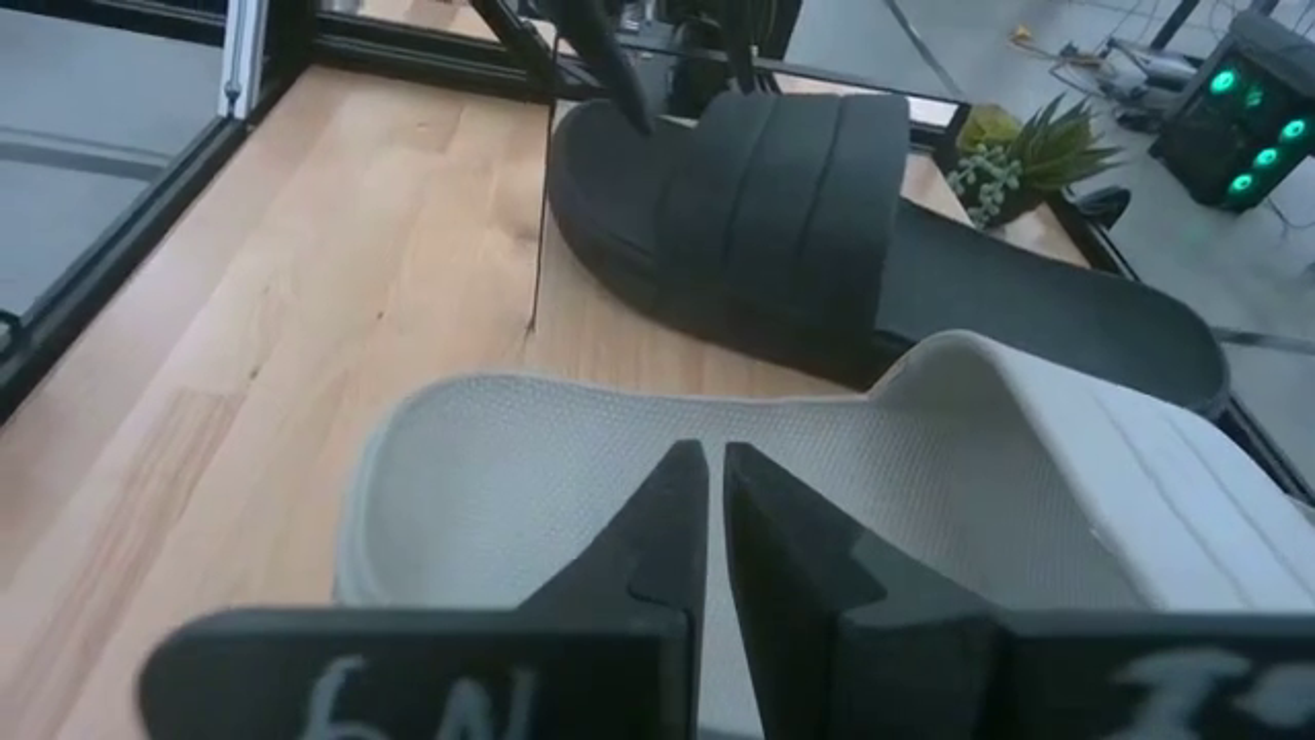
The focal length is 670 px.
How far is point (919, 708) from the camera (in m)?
0.05
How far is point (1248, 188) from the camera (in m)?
2.79
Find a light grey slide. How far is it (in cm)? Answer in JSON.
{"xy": [937, 465], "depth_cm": 15.7}
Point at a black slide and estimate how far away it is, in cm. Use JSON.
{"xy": [736, 218], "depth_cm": 20.2}
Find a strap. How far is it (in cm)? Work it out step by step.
Position in the image: (777, 204)
Opposite edges: (671, 178), (894, 216)
Size in the image = √((894 − 671)² + (216 − 178)²) = 226 px
Physical size ≈ 6.9 cm
Depth = focal length × physical size ÷ size in the image = 670 × 6.9 ÷ 226 = 20.5 cm
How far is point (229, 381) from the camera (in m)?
0.35
